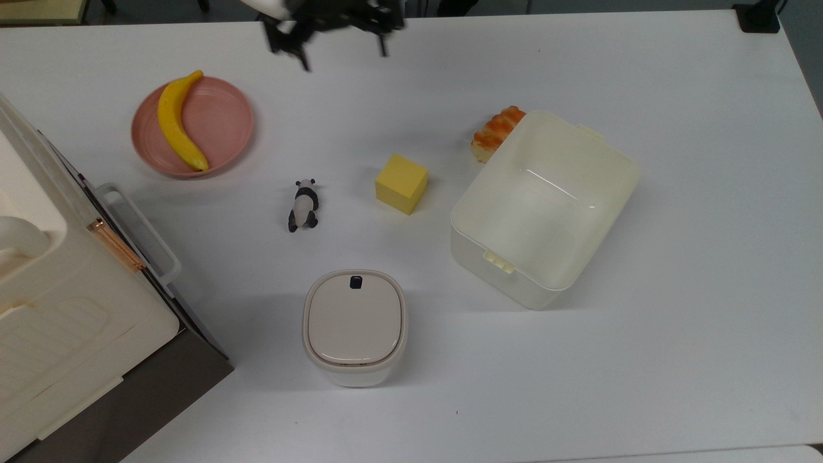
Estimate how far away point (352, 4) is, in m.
0.584
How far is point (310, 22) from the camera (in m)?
0.591
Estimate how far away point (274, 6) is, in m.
0.478
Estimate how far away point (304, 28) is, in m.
0.601
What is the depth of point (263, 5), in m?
0.475
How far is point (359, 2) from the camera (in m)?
0.585
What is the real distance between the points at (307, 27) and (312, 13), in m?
0.045
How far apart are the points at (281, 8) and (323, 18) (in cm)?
11.6
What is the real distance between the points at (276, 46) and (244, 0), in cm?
13.9
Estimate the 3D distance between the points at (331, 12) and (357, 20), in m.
0.050
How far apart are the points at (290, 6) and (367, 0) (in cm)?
7.7
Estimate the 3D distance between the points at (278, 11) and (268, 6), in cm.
1.3
